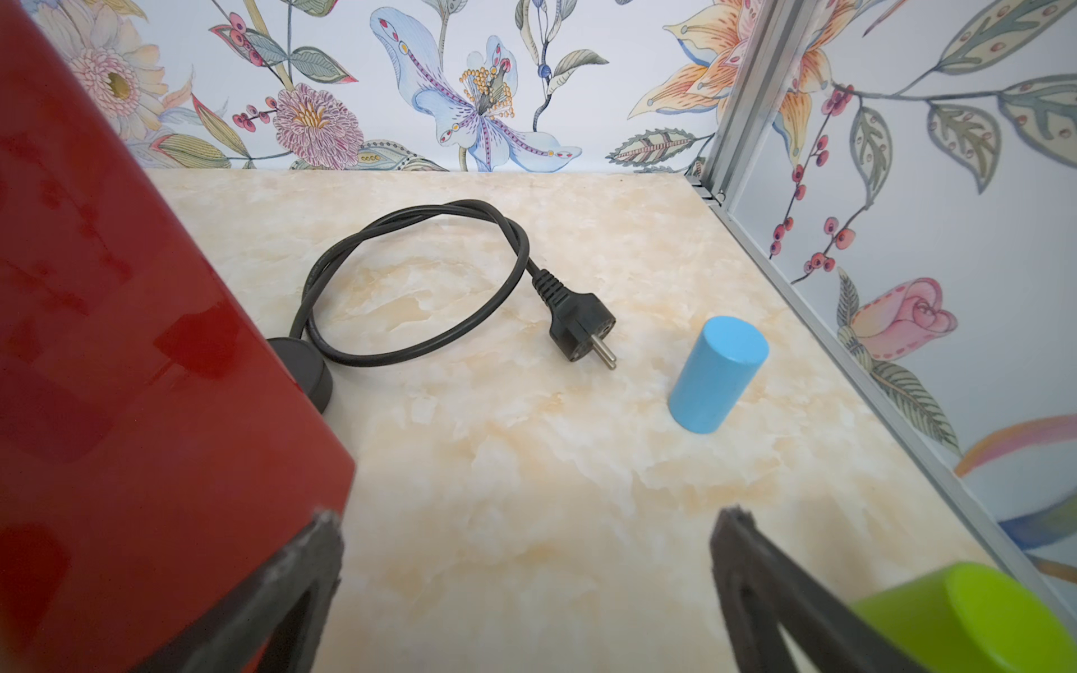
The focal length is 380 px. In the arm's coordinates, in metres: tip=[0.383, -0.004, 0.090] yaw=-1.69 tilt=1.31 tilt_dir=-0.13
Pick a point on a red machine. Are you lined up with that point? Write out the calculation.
Red machine: pixel (116, 349)
Where the gripper would land if lowered vertically: (518, 622)
Gap right in the picture ≈ -0.089 m
Gap up in the picture ≈ 0.018 m
Picture right, in the arm's axes = (cos(yaw), sin(yaw)) = (cos(-1.69), sin(-1.69)) = (-0.119, -0.993)
Picture up, in the arm's axes = (-sin(yaw), cos(yaw)) = (0.993, -0.119)
Move = gap right * picture right + gap up * picture up = -0.089 * (-0.119, -0.993) + 0.018 * (0.993, -0.119) = (0.028, 0.086) m
Target = tip + move = (0.383, -0.004) + (0.028, 0.086) = (0.411, 0.082) m
Length of the move = sqrt(0.028^2 + 0.086^2) = 0.090 m
Lined up (within 0.02 m)? 0.090 >= 0.02, so no
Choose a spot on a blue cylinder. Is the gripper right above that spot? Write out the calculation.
Blue cylinder: pixel (717, 376)
Where the gripper would land if lowered vertically: (518, 622)
Gap right in the picture ≈ 0.094 m
Gap up in the picture ≈ 0.084 m
Picture right, in the arm's axes = (cos(yaw), sin(yaw)) = (cos(-1.69), sin(-1.69)) = (-0.119, -0.993)
Picture up, in the arm's axes = (-sin(yaw), cos(yaw)) = (0.993, -0.119)
Move = gap right * picture right + gap up * picture up = 0.094 * (-0.119, -0.993) + 0.084 * (0.993, -0.119) = (0.072, -0.103) m
Target = tip + move = (0.383, -0.004) + (0.072, -0.103) = (0.455, -0.107) m
Length of the move = sqrt(0.072^2 + (-0.103)^2) = 0.126 m
Lined up (within 0.02 m)? 0.126 >= 0.02, so no
